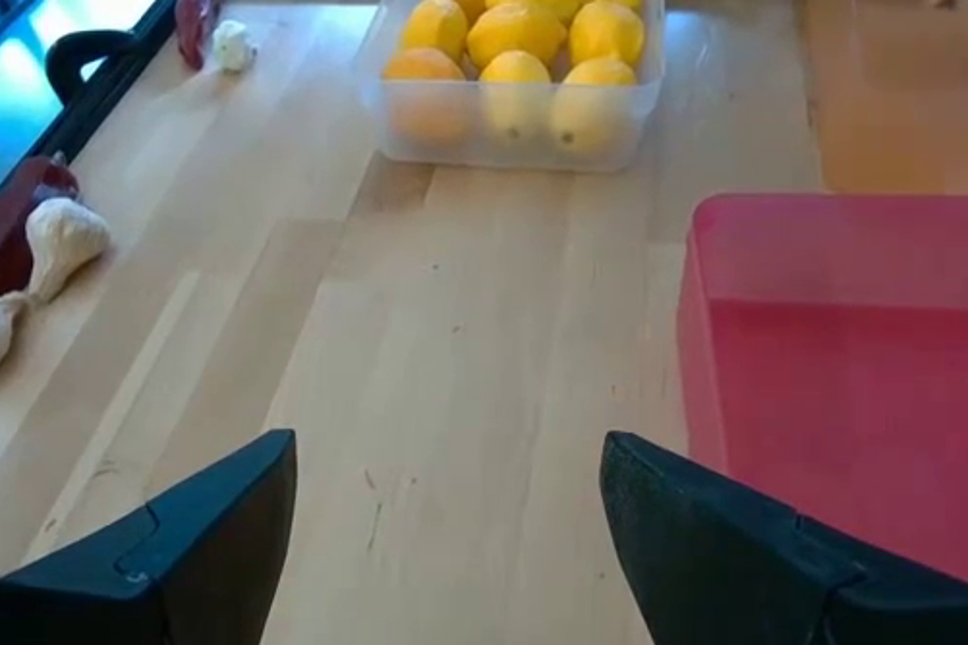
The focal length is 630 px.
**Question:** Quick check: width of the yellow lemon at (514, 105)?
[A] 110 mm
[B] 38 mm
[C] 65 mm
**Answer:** B

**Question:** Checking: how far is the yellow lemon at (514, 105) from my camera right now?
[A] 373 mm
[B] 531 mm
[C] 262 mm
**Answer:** A

